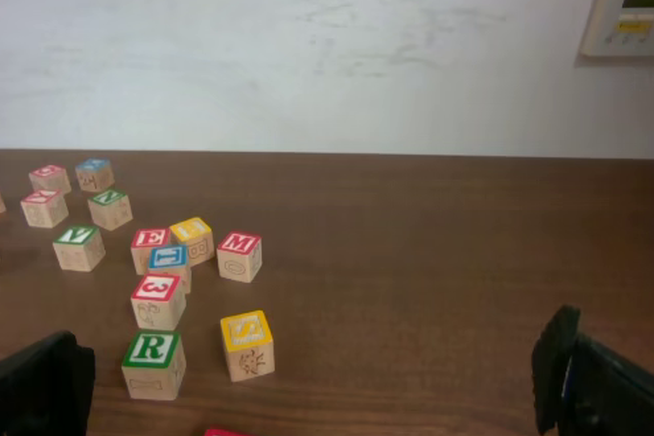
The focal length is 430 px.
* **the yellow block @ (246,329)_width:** 1.1 in.
